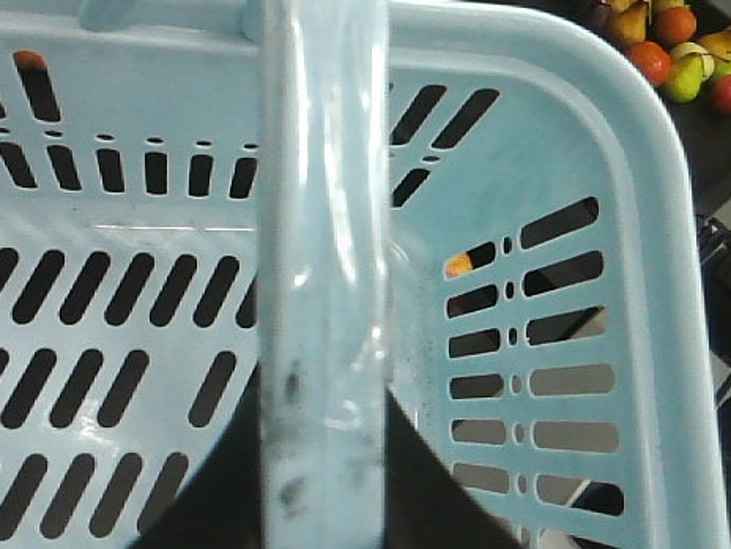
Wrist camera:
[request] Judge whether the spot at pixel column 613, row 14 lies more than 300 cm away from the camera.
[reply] no
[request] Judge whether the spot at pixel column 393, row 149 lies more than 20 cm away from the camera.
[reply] yes
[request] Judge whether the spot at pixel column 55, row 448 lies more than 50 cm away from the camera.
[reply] no
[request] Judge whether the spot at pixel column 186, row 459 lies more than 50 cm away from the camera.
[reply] no
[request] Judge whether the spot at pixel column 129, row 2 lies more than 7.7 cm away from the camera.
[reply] yes
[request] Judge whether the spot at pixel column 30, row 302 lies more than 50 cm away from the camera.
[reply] no
